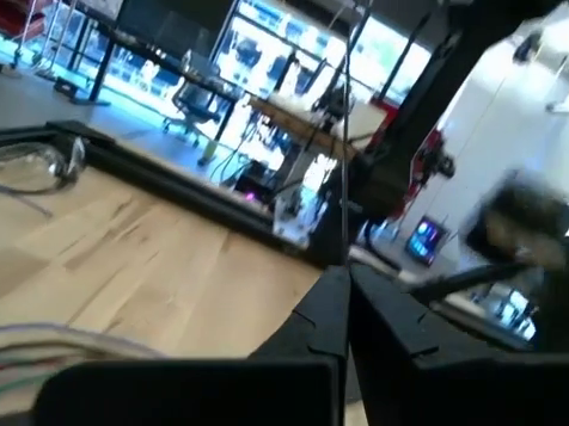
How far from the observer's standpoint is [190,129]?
4323mm

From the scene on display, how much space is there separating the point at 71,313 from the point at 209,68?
14.469 feet

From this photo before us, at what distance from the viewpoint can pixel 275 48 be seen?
435.1 centimetres

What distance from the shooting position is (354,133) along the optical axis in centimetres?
224.6

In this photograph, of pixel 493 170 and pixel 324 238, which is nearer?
pixel 324 238

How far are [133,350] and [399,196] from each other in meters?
0.347

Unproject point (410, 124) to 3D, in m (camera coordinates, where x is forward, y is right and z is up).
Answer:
(0.444, 0.149, 0.104)

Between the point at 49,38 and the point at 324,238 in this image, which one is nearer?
the point at 324,238

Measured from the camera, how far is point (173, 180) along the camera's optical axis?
519 millimetres

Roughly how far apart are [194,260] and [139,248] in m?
0.052

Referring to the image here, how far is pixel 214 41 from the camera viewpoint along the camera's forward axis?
428.8 cm

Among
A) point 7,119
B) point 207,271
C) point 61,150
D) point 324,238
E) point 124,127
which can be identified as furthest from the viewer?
point 124,127

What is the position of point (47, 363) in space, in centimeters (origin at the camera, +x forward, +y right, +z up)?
(20.6, -12.0, -7.7)

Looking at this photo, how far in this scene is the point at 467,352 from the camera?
0.057 meters

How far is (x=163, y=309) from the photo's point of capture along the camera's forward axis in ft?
0.948

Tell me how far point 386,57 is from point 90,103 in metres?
3.181

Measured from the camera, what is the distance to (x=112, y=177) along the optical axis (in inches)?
18.79

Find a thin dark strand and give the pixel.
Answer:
(346, 189)
